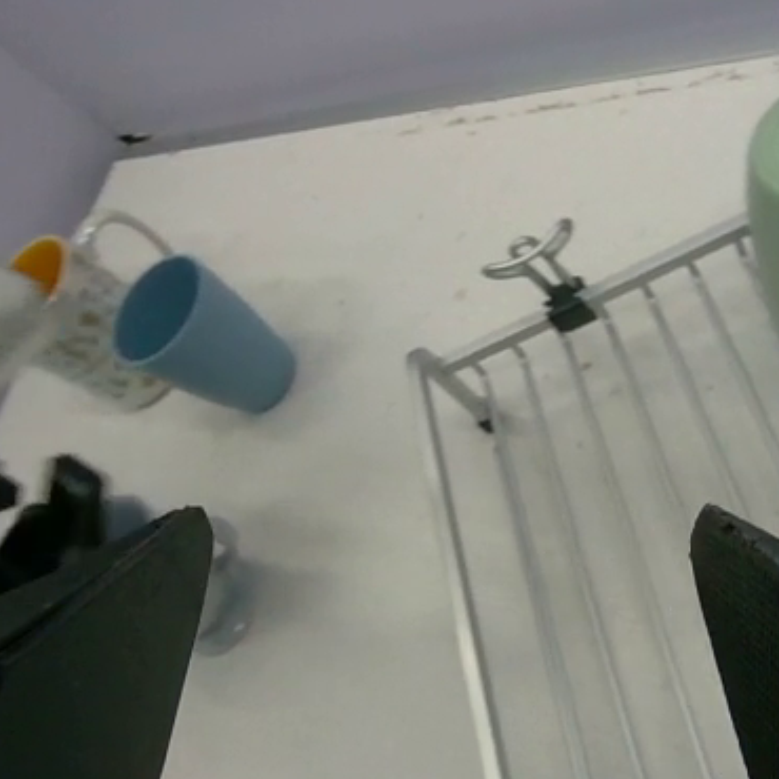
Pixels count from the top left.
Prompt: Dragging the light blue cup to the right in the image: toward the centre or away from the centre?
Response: toward the centre

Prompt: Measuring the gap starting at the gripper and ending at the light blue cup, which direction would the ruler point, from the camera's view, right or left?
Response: left

